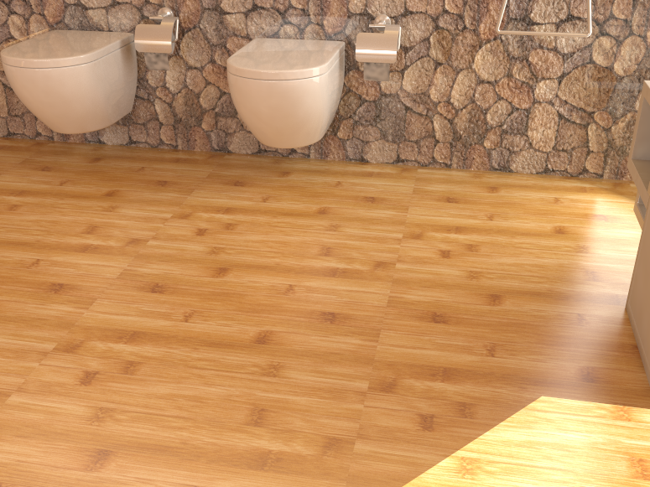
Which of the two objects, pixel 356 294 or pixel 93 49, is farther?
pixel 93 49

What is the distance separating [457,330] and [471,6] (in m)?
1.35

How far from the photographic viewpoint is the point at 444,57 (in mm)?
2868

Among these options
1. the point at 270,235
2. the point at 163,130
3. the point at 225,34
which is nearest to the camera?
the point at 270,235

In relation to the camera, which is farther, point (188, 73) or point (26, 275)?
point (188, 73)

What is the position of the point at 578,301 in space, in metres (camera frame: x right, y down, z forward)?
(0.73, 0.17, 2.16)

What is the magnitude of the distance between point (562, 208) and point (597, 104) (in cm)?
44

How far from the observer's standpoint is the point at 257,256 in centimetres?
240

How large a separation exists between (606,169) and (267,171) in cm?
135

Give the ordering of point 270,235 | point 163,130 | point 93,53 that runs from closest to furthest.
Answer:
point 270,235, point 93,53, point 163,130

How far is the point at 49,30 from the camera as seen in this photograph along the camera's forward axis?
3.13 meters

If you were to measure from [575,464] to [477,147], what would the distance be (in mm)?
1667

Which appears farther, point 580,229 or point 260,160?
point 260,160

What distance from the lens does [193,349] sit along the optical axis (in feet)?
6.37

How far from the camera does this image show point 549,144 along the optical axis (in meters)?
2.94

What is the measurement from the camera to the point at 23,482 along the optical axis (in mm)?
1523

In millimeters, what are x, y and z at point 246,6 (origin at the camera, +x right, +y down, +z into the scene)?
(-310, -934, 2927)

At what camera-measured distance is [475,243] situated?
8.16 feet

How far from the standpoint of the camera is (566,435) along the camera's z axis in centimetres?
166

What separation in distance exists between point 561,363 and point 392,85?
4.76 feet

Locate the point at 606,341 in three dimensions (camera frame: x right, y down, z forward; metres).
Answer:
(0.75, 0.26, 1.98)

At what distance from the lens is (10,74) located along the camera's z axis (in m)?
2.72

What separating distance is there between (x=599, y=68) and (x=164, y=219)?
1694 millimetres
